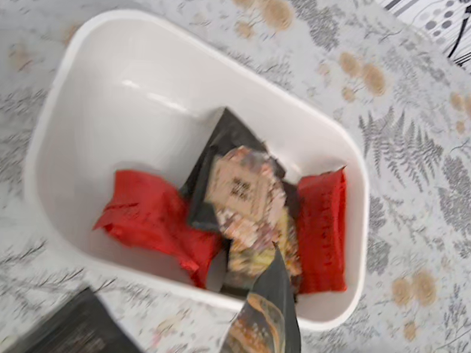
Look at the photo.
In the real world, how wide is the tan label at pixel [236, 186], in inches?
Somewhere near 1.9 inches.
